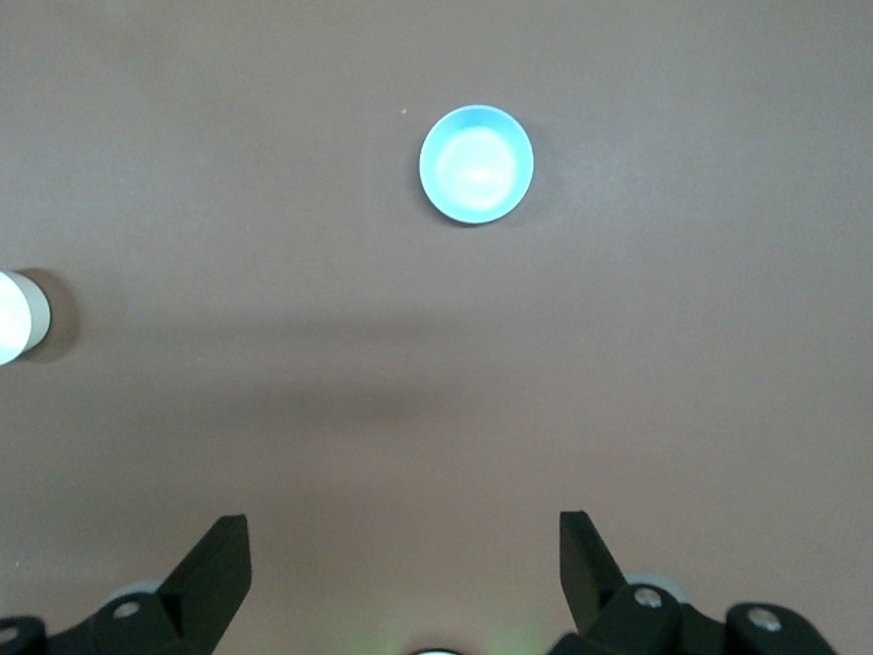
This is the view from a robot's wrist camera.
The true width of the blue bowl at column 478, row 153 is 12.3 centimeters.
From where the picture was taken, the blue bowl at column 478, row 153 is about 59.3 centimeters away.
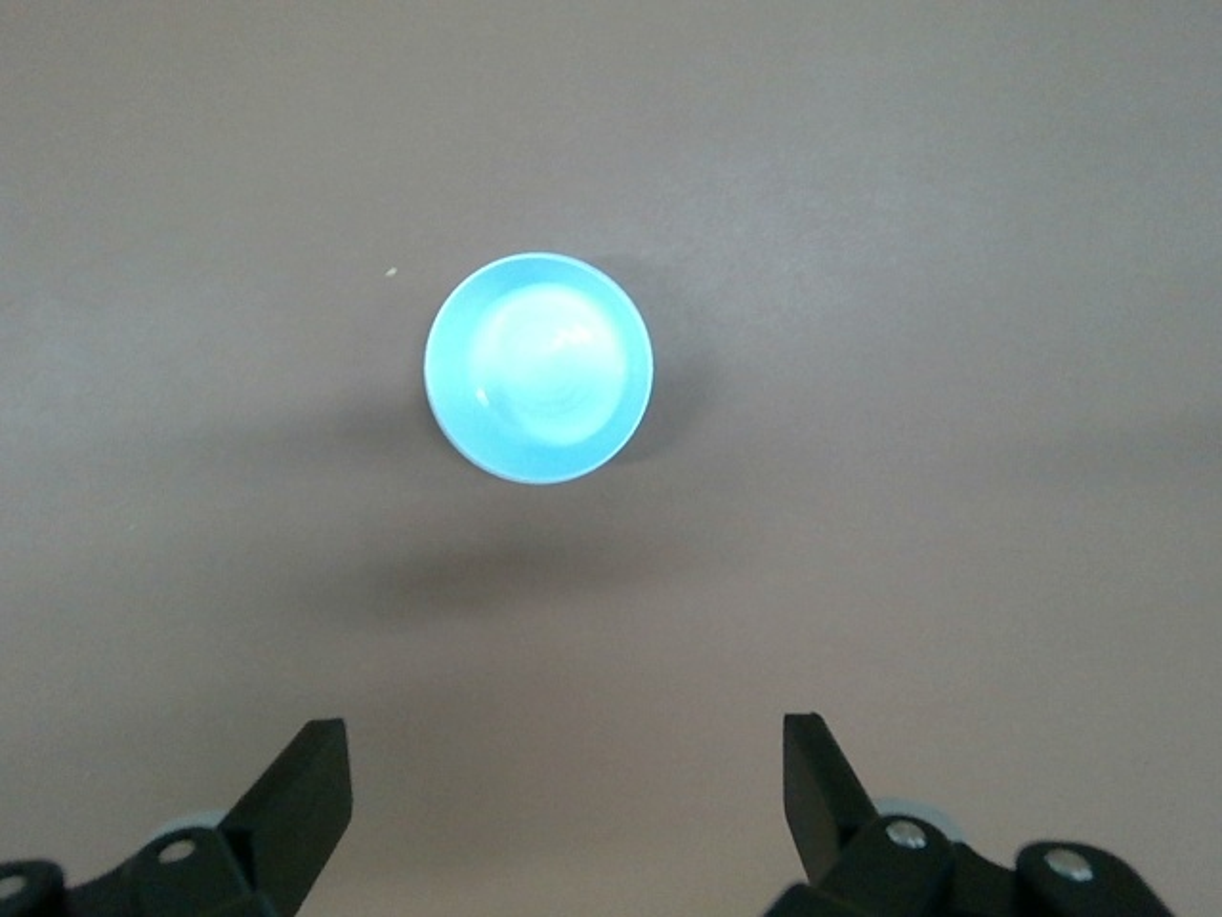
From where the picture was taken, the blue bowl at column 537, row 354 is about 42.8 centimeters away.
